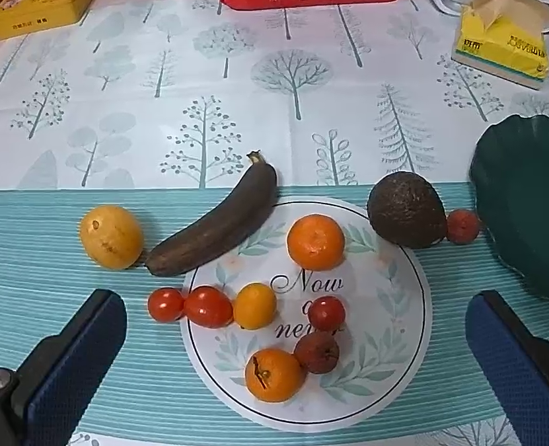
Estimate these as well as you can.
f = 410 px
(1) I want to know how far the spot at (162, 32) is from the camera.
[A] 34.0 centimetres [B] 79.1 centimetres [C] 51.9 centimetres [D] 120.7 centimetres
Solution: [C]
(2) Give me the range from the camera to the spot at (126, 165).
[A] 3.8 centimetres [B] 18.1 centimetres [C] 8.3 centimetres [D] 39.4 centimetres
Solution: [D]
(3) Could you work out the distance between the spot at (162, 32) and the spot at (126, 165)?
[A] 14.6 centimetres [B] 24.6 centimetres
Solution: [B]
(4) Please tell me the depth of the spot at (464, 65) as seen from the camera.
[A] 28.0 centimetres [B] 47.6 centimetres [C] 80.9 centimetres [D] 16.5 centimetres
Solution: [B]
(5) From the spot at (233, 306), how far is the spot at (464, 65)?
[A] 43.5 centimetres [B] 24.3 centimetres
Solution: [A]
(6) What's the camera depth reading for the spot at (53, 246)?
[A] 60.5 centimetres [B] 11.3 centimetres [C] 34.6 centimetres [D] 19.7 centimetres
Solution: [C]
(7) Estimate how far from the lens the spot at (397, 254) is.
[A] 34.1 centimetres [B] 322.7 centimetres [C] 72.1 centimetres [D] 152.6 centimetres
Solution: [A]
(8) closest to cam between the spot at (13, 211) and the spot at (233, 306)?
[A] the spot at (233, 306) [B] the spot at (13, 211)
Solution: [A]
